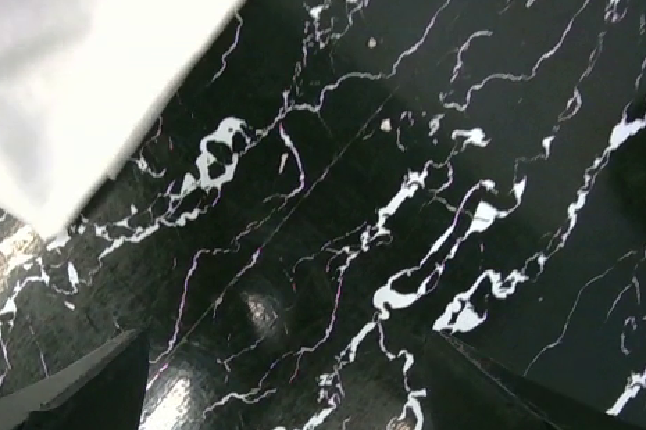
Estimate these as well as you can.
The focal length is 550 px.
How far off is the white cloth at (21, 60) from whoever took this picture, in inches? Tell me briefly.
Depth: 10.4 inches.
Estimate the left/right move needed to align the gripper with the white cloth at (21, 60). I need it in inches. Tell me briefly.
Estimate: 5.1 inches to the left.
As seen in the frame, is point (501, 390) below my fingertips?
Yes.
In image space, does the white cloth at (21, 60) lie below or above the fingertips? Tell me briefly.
The white cloth at (21, 60) appears above the fingertips in the camera image.
